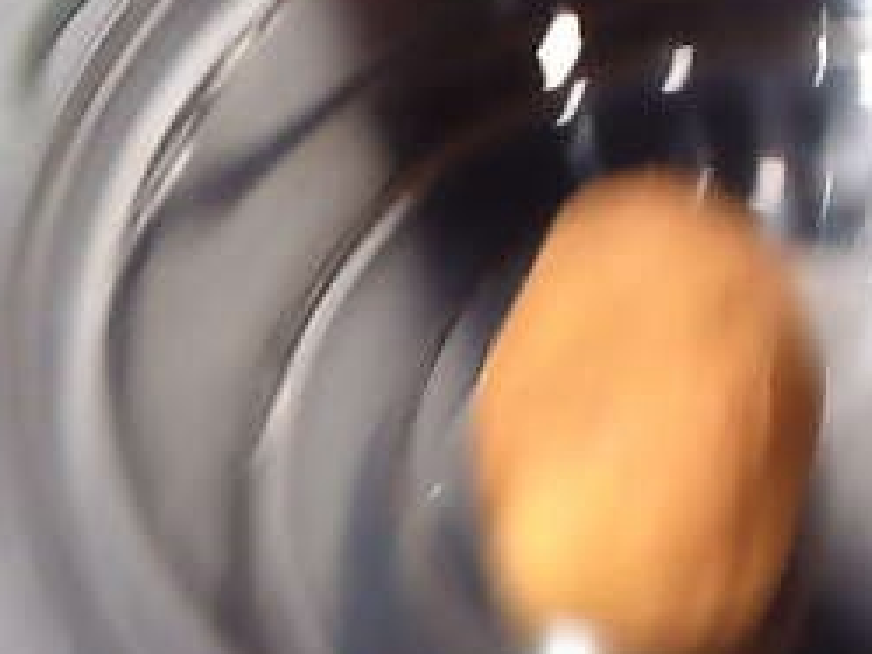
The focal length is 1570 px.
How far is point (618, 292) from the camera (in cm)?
28.4
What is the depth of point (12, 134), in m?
0.51
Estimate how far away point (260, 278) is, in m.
0.33
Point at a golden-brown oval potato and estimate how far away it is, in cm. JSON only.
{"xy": [649, 421], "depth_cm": 27.4}
